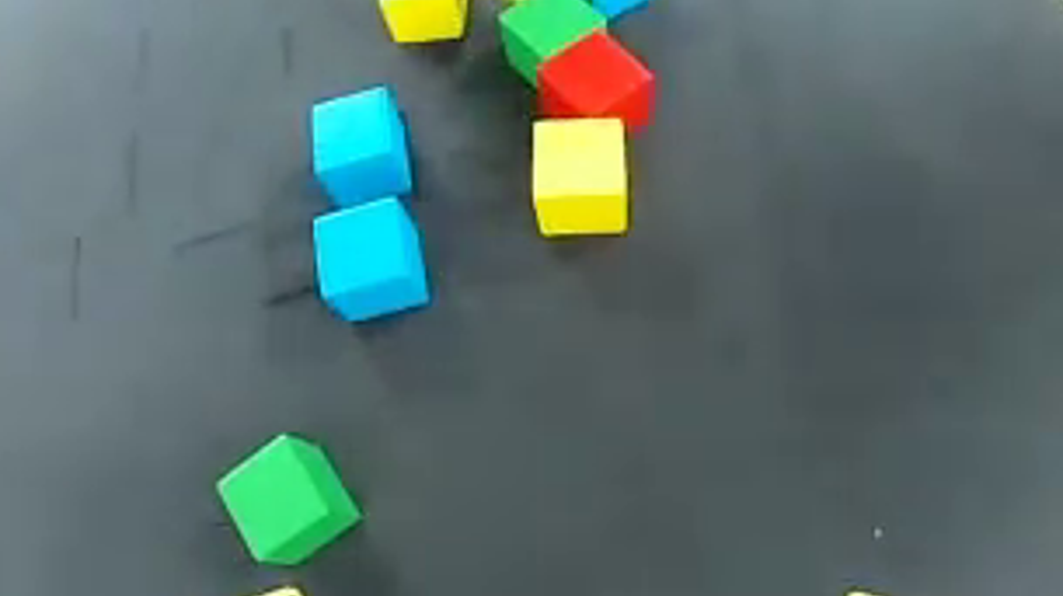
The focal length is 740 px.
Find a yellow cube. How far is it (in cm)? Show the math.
Position in the image: (580, 172)
Endpoints: (534, 177), (625, 177)
Size in pixels = 625 - 534 = 91 px
Physical size ~ 3.0 cm
Distance = focal length * physical size / size in pixels = 740 * 3.0 / 91 = 24.4 cm
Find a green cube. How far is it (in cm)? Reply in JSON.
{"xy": [284, 496], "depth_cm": 21.2}
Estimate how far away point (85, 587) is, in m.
0.234
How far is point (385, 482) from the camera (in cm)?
24.1
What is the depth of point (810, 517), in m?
0.228
